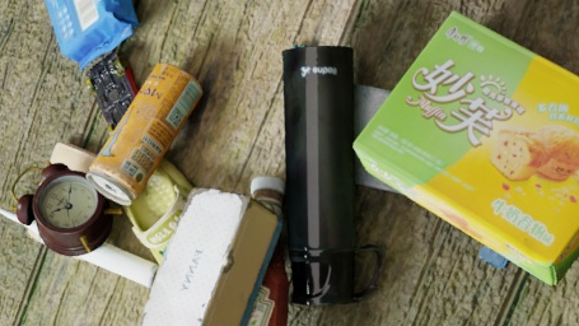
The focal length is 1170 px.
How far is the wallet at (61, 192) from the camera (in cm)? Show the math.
Opposite edges: (66, 144), (66, 255)
Actual size across the line of sight: about 12.4 cm
Size in the image = 255 - 144 = 111 px
Depth = focal length * actual size / size in the image = 1170 * 12.4 / 111 = 130.7 cm
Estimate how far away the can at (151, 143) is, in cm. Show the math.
Opposite edges: (186, 72), (103, 196)
Actual size across the line of sight: about 15.4 cm
Size in the image = sqrt((186 - 103)^2 + (196 - 72)^2) = 149 px
Depth = focal length * actual size / size in the image = 1170 * 15.4 / 149 = 120.9 cm
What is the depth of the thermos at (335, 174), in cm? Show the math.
Opposite edges: (315, 45), (338, 303)
Actual size across the line of sight: about 24.8 cm
Size in the image = sqrt((338 - 315)^2 + (303 - 45)^2) = 259 px
Depth = focal length * actual size / size in the image = 1170 * 24.8 / 259 = 112.0 cm
